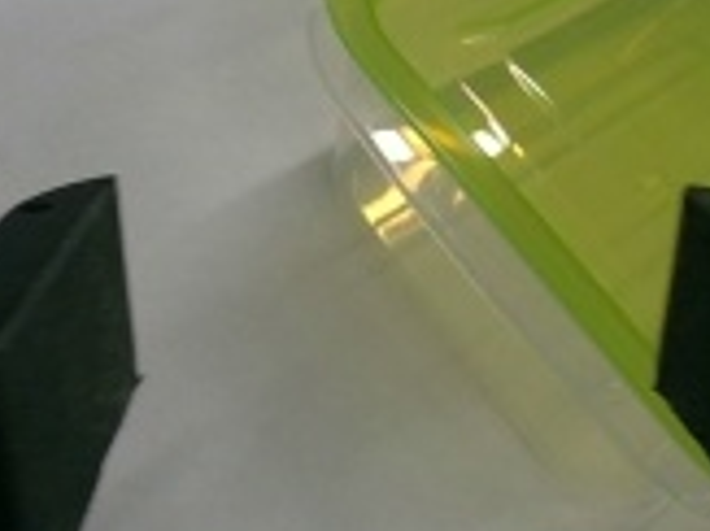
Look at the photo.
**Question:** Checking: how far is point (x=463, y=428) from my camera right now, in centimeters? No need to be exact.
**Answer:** 17 cm

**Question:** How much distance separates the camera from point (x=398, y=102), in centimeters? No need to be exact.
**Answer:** 13 cm

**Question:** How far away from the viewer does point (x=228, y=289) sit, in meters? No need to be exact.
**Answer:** 0.16 m

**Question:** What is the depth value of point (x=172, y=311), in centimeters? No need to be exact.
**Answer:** 16 cm

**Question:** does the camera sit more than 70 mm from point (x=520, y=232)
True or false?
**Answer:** true

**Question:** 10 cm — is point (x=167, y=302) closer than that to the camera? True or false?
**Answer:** false

